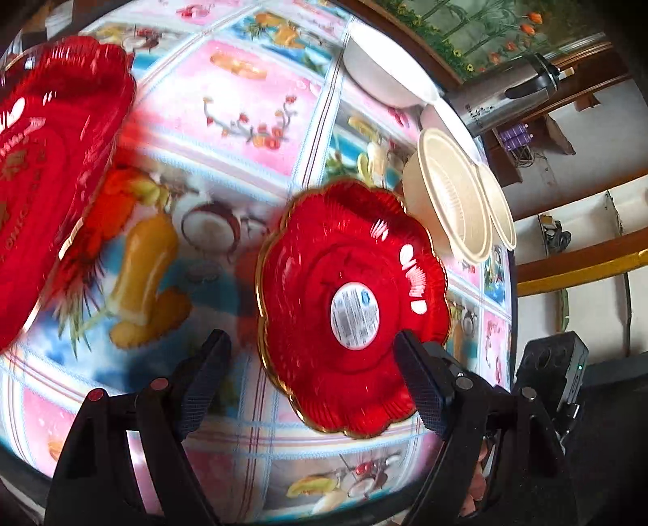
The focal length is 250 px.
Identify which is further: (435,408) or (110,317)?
(110,317)

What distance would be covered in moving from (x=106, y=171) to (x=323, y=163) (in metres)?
0.150

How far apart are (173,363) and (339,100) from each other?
0.258 meters

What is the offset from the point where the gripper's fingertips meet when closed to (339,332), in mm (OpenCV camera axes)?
(18, 7, 20)

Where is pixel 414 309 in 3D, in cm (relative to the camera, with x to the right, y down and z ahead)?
(8.1, 3.5, 18.2)

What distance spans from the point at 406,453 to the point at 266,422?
0.444 feet

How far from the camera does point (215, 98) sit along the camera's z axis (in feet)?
0.463

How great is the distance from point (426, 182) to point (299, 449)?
207 mm

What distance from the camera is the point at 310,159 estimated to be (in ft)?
0.567

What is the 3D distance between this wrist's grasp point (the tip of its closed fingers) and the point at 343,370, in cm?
3.9

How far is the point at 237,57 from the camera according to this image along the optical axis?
15.8cm

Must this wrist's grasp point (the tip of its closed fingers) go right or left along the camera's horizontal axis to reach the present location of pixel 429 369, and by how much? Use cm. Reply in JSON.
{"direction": "right", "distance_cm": 4.3}

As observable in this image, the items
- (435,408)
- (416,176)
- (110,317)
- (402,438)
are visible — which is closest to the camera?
(435,408)

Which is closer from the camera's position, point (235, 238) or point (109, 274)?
point (109, 274)

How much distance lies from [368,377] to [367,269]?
0.243 feet

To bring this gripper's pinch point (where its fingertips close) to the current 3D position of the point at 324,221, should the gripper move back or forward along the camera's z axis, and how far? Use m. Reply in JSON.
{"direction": "forward", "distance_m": 0.020}

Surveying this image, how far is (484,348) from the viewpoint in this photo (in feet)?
0.902

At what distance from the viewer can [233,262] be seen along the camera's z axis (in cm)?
12.9

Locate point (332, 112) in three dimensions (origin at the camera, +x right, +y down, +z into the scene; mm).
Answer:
(20, -141, 199)

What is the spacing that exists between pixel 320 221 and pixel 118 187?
12.2 centimetres

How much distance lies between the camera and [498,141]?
3.300 ft

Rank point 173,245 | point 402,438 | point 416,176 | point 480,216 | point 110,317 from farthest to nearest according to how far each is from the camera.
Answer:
point 480,216 > point 416,176 > point 402,438 > point 173,245 > point 110,317

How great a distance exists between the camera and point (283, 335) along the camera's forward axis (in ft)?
0.417

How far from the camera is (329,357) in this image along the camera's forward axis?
0.464 feet

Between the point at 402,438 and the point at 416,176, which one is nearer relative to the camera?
the point at 402,438

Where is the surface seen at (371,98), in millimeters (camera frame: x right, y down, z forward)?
(72, -198, 244)

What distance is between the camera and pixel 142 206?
0.354ft
